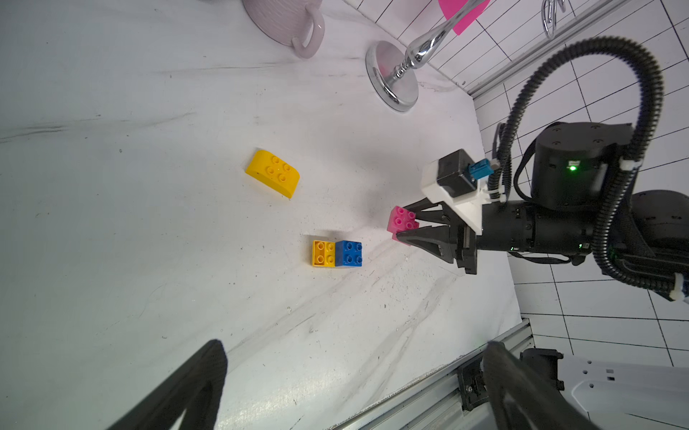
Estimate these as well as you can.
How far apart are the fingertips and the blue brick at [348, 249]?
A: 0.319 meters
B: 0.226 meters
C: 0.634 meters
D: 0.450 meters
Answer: B
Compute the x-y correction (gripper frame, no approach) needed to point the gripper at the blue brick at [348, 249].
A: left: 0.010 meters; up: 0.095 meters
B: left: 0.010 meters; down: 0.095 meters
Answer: B
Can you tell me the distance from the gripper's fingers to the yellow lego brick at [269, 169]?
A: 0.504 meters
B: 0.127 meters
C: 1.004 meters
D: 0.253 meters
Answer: D
